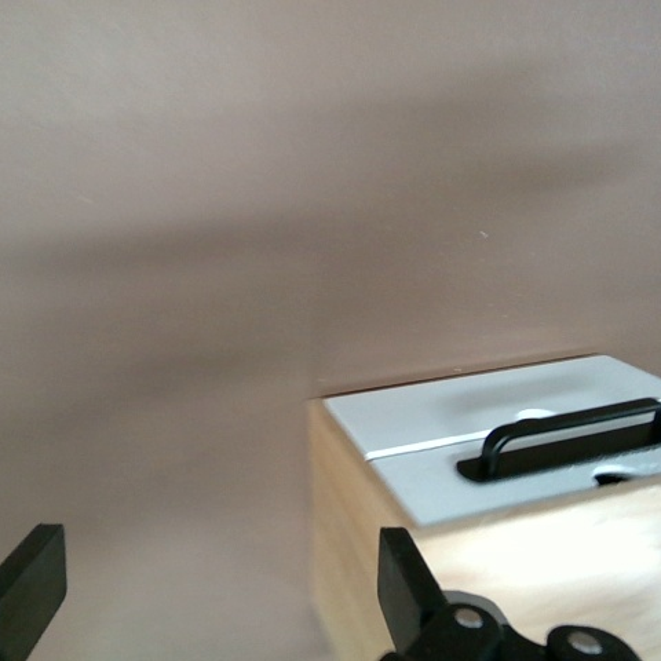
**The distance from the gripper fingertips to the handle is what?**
28.2 centimeters.

